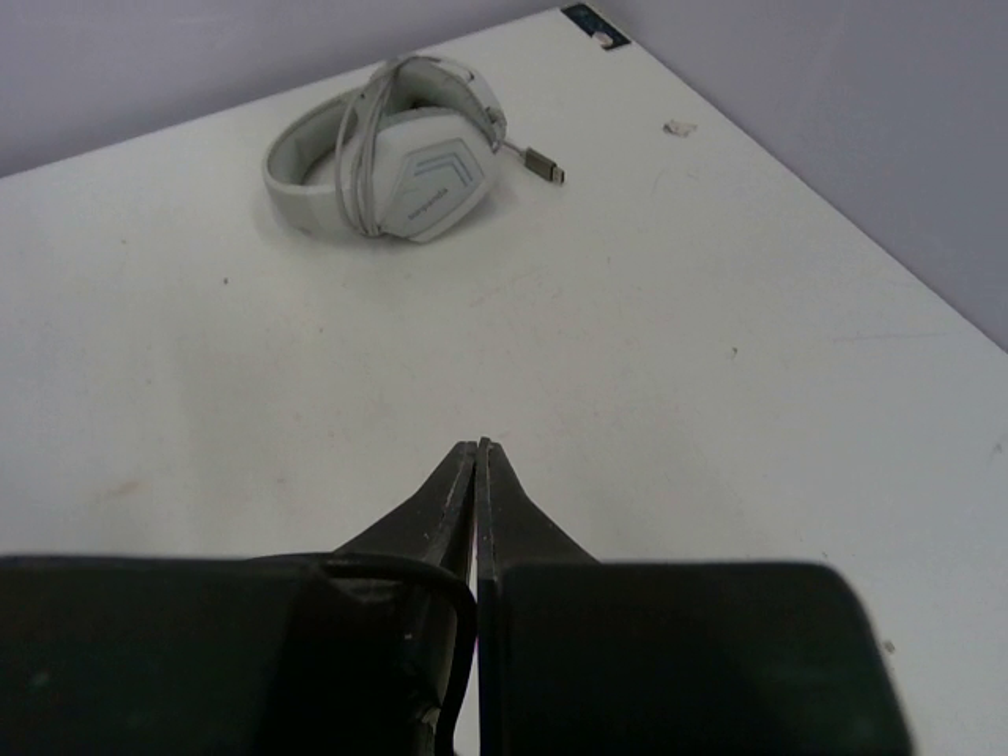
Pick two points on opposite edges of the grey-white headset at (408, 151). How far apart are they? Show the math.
Actual size ≈ 20.0 cm
Opposite edges: (277, 209), (502, 110)
Size in the image = √((502 - 277)² + (209 - 110)²) = 246 px
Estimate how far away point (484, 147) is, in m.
0.476
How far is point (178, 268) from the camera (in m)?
0.523
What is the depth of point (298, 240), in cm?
53.5
